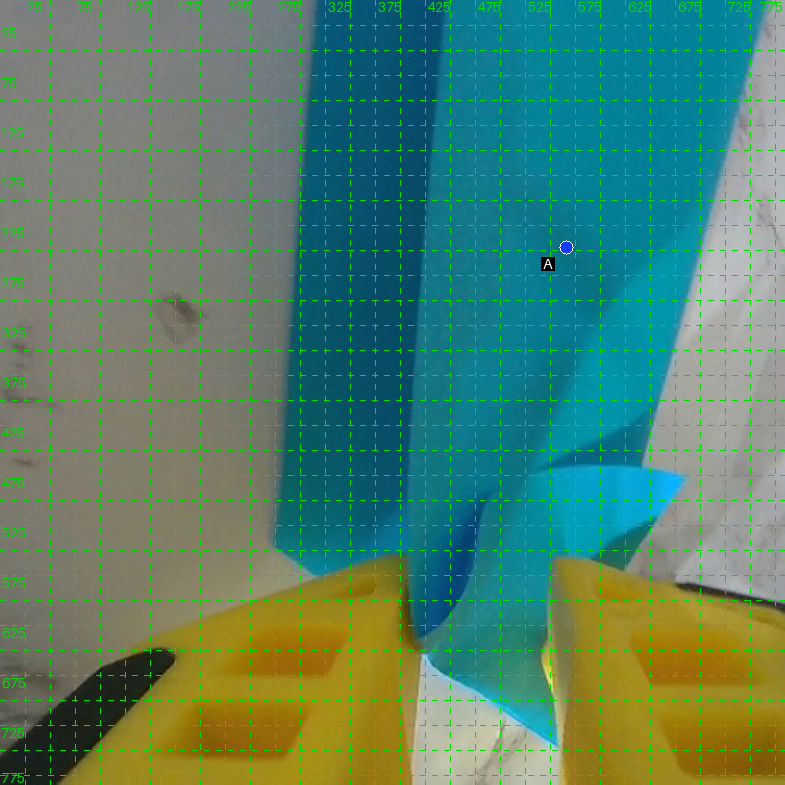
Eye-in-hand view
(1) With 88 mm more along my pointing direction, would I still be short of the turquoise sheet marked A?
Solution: no
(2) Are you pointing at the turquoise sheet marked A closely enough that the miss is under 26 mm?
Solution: no
